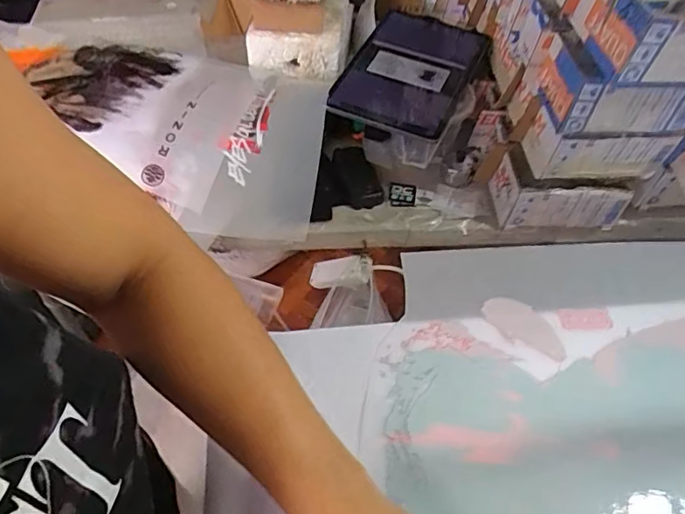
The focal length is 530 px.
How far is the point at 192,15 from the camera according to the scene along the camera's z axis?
3.316ft

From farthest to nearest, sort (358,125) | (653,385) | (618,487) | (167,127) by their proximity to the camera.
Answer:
1. (358,125)
2. (167,127)
3. (653,385)
4. (618,487)

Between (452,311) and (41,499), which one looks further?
(452,311)

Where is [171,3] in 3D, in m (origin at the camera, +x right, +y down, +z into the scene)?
(-0.328, -0.486, 1.026)

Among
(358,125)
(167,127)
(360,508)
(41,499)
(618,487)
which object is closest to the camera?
(41,499)

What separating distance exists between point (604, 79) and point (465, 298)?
26.5 centimetres

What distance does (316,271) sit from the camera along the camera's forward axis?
2.860 feet

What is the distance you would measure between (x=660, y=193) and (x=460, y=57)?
1.235 ft

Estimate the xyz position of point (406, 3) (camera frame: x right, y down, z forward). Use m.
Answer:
(0.115, -0.455, 0.957)

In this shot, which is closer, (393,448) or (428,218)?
(393,448)

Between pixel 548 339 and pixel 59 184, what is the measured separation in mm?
410

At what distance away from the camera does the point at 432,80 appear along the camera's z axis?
762 millimetres

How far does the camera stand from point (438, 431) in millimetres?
430

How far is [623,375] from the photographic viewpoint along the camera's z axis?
46.6cm

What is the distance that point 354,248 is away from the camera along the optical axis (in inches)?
29.80

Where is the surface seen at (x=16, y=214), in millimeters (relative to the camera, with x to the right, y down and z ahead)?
(-146, -19, 239)

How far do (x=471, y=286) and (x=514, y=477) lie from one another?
174 millimetres

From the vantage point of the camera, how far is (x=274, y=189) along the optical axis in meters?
0.785

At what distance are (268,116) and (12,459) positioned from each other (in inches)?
22.90

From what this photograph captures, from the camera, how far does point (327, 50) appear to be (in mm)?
788

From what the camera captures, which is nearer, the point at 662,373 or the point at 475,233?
the point at 662,373

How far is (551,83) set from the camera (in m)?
0.605

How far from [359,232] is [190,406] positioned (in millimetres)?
418
